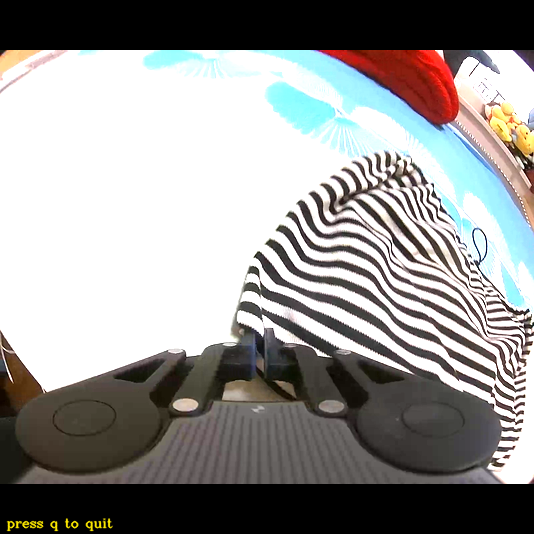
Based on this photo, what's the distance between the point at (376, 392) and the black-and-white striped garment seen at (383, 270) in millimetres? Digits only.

148

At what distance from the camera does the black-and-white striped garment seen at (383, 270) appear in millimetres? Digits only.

189

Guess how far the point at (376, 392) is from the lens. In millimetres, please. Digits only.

63

